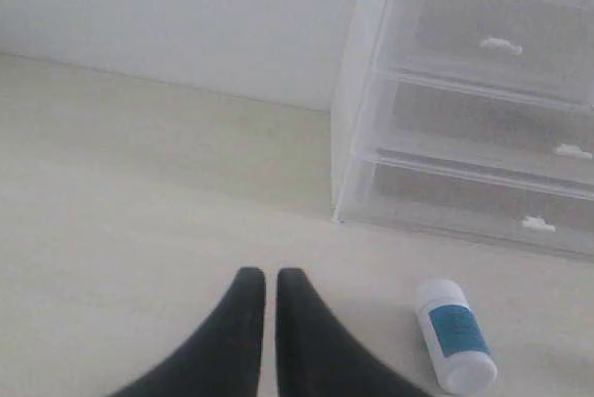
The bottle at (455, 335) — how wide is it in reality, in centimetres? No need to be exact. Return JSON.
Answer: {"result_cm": 4}
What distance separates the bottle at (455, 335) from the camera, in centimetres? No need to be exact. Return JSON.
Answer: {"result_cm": 33}
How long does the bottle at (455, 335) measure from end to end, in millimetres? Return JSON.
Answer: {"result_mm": 79}
